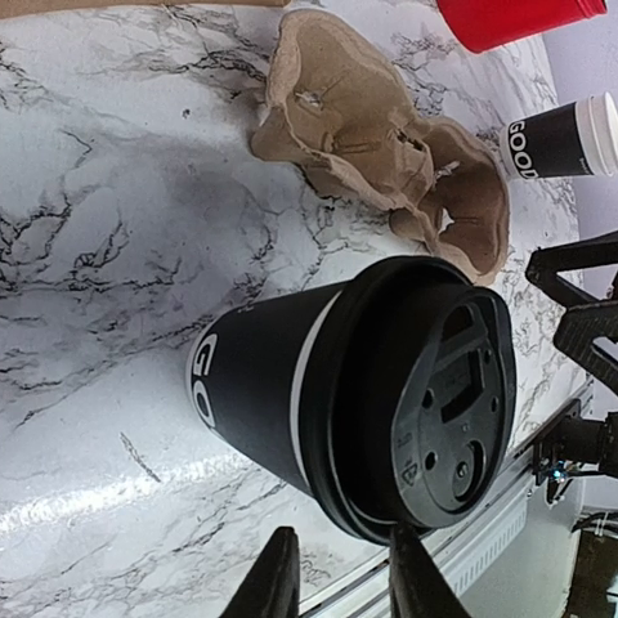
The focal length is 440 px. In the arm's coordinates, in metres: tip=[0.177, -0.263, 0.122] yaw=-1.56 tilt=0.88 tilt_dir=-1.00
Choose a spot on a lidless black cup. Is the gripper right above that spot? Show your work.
Lidless black cup: pixel (564, 135)
Going straight down, the gripper lands at: (158, 441)
Offset right in the picture ≈ 0.344 m
Offset up in the picture ≈ 0.223 m
Picture right, in the arm's axes = (cos(yaw), sin(yaw)) = (cos(-1.56), sin(-1.56)) = (0.011, -1.000)
Picture up, in the arm's axes = (-sin(yaw), cos(yaw)) = (1.000, 0.011)
Move = offset right * picture right + offset up * picture up = 0.344 * (0.011, -1.000) + 0.223 * (1.000, 0.011) = (0.227, -0.342) m
Goal = tip + move = (0.177, -0.263) + (0.227, -0.342) = (0.404, -0.605) m
Distance to move = sqrt(0.227^2 + (-0.342)^2) = 0.410 m
Lined up (within 0.02 m)? 0.410 >= 0.02, so no
